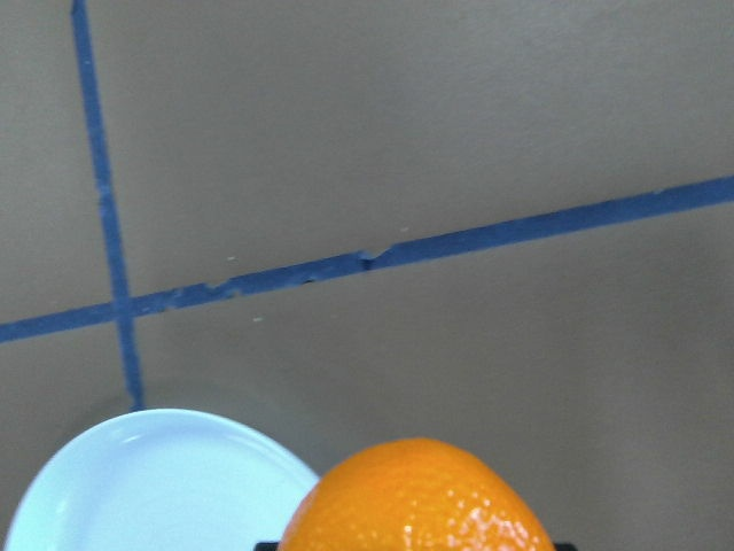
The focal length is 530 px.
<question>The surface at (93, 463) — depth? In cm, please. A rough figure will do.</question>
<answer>26 cm</answer>
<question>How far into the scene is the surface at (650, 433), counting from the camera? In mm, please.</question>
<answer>210 mm</answer>
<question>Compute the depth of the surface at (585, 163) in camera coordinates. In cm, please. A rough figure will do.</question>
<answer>22 cm</answer>
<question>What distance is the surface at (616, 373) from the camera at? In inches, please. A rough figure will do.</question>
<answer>8 in</answer>
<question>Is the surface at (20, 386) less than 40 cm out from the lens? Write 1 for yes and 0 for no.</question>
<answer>1</answer>
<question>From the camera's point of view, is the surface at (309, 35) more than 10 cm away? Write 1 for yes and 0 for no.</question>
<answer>1</answer>
